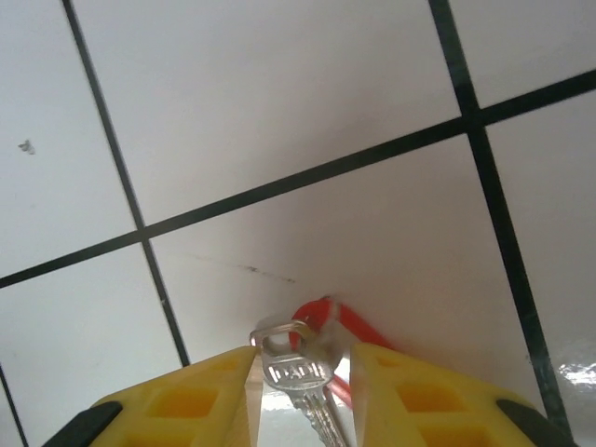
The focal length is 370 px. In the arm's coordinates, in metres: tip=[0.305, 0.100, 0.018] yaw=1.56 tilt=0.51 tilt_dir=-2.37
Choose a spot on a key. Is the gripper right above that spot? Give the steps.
Key: at (295, 370)
Going straight down, the gripper lands at: (315, 351)
Error right in the image ≈ -0.006 m
Error up in the image ≈ -0.006 m
Image right, in the arm's axes = (cos(yaw), sin(yaw)) = (cos(1.56), sin(1.56)) = (0.011, 1.000)
Image up, in the arm's axes = (-sin(yaw), cos(yaw)) = (-1.000, 0.011)
Move = error right × image right + error up × image up = -0.006 × (0.011, 1.000) + (-0.006) × (-1.000, 0.011) = (0.006, -0.006) m
Goal = tip + move = (0.305, 0.100) + (0.006, -0.006) = (0.311, 0.094) m
Length of the move = √(0.006² + (-0.006)²) = 0.008 m
Lined up (within 0.02 m)? 0.008 < 0.02, so yes
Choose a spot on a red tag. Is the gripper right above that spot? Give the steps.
Red tag: at (358, 328)
Going straight down, the gripper lands at: (315, 351)
Error right in the image ≈ 0.012 m
Error up in the image ≈ 0.007 m
Image right, in the arm's axes = (cos(yaw), sin(yaw)) = (cos(1.56), sin(1.56)) = (0.011, 1.000)
Image up, in the arm's axes = (-sin(yaw), cos(yaw)) = (-1.000, 0.011)
Move = error right × image right + error up × image up = 0.012 × (0.011, 1.000) + 0.007 × (-1.000, 0.011) = (-0.007, 0.012) m
Goal = tip + move = (0.305, 0.100) + (-0.007, 0.012) = (0.298, 0.112) m
Length of the move = √((-0.007)² + 0.012²) = 0.014 m
Lined up (within 0.02 m)? 0.014 < 0.02, so yes
